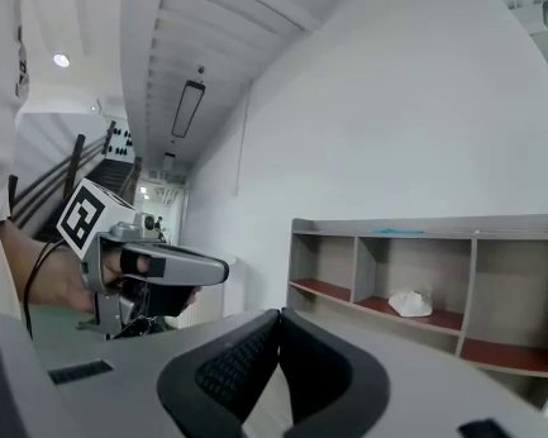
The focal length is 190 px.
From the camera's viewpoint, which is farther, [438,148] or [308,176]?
[308,176]

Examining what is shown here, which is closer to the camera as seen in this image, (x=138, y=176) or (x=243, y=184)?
(x=243, y=184)

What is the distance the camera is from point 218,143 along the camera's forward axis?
2.598 meters

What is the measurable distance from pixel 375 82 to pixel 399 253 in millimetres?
692

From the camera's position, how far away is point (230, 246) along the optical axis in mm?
1688

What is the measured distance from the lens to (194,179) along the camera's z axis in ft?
12.381

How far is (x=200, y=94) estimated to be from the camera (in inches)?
62.46

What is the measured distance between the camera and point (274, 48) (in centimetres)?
138.2

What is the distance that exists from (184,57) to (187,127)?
0.870 metres

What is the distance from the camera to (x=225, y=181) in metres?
2.029

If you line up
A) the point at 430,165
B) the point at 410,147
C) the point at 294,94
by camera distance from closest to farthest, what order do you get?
the point at 430,165
the point at 410,147
the point at 294,94

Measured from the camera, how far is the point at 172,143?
3.354 meters

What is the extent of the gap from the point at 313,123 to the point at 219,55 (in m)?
1.388

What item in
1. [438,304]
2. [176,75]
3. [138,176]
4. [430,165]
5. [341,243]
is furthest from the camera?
[138,176]

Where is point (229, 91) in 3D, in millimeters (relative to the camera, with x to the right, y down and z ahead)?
(-541, -1502, 2000)

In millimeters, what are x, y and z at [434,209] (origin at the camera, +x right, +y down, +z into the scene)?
(467, -27, 451)

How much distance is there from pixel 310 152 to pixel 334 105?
263mm

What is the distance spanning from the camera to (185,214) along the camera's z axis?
13.406ft

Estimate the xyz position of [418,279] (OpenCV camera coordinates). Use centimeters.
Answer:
(42.7, 18.2, 46.9)

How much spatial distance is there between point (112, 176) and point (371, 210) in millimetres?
5655

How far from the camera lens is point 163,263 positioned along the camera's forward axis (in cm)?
17.2

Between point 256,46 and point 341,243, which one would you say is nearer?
point 341,243

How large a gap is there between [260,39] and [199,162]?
8.843ft
